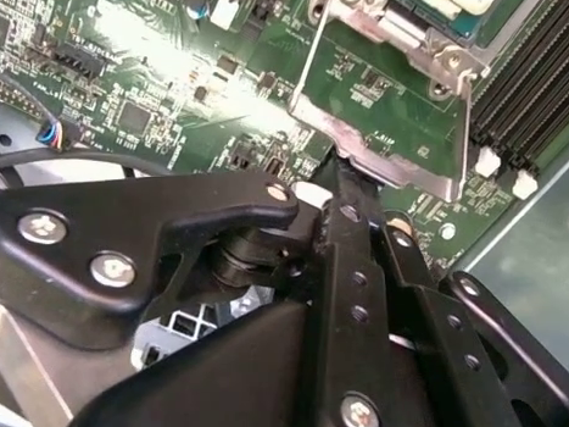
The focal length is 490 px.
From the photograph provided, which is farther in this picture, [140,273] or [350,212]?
[350,212]

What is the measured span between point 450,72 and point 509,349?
11.6cm

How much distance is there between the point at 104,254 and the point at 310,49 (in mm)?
134

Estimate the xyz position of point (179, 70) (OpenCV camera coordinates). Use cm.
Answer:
(-4.0, -5.5, 19.0)

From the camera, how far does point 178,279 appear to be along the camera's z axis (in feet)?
0.321

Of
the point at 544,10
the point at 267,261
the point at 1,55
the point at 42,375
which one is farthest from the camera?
the point at 1,55

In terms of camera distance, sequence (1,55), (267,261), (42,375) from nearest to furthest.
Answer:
(42,375), (267,261), (1,55)

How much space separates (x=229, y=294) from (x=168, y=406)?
5.2 cm

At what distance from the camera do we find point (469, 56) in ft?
0.578

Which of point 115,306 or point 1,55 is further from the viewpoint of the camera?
point 1,55

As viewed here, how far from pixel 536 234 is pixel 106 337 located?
183 mm

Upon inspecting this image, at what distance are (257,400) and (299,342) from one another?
15 millimetres

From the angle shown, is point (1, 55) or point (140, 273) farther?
point (1, 55)

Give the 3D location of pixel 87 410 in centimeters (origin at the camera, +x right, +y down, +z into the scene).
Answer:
(-2.3, 2.3, 5.7)

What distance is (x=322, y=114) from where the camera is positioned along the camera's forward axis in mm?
191

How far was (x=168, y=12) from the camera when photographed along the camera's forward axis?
0.586 ft

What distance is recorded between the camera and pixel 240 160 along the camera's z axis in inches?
8.24

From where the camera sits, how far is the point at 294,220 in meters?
0.117

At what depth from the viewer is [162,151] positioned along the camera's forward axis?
20.9 cm

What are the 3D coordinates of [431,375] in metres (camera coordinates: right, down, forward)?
(0.026, 0.028, 0.083)

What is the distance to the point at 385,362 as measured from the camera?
2.89 inches

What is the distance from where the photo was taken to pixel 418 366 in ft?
0.285

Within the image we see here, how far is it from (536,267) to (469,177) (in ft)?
0.156
